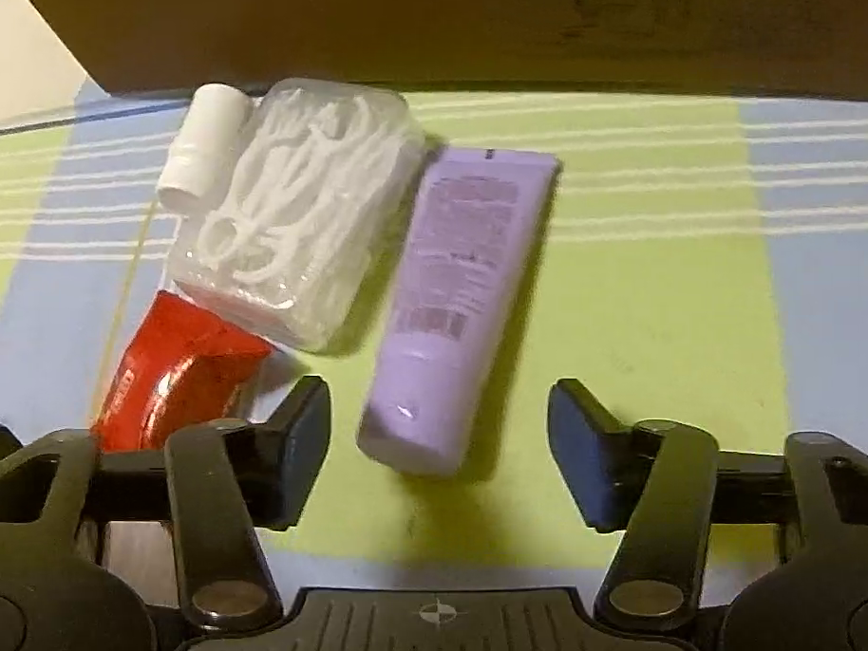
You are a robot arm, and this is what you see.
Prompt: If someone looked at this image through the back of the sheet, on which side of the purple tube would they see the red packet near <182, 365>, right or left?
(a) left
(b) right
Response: b

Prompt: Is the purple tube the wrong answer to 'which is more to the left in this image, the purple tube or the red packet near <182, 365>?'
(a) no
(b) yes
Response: b

